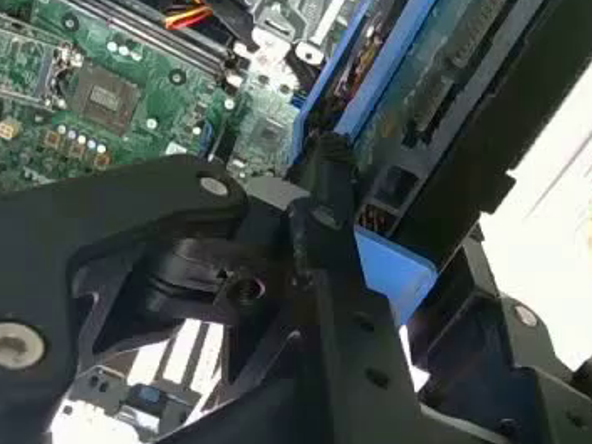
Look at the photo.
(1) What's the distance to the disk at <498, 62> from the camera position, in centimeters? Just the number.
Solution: 10.9
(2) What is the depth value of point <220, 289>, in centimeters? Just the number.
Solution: 11.1
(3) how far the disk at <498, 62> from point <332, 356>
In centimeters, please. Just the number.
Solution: 5.9
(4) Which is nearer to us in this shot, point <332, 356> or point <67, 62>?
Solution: point <332, 356>
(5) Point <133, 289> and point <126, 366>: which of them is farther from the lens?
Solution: point <126, 366>
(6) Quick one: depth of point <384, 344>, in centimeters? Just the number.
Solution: 8.7
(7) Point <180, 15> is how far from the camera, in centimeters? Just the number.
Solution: 37.1
